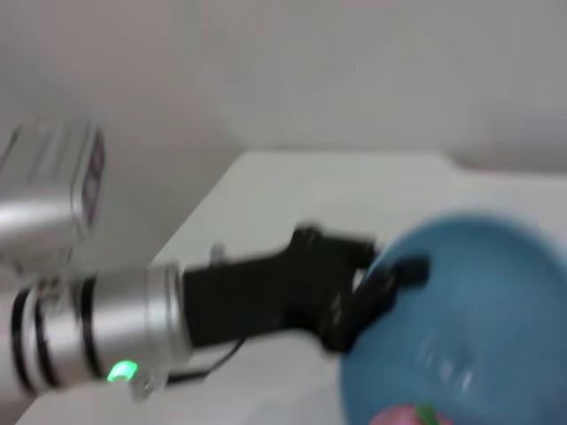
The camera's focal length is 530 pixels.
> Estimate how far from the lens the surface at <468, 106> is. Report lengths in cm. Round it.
Maybe 49 centimetres.
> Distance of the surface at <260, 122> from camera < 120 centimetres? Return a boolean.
true
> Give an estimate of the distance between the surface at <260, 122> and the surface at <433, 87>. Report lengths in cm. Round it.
roughly 28 centimetres
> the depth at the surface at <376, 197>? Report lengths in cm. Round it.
Close to 60 centimetres.
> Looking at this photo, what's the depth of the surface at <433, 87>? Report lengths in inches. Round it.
Roughly 20 inches.
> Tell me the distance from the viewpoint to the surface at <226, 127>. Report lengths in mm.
Maybe 784 millimetres.
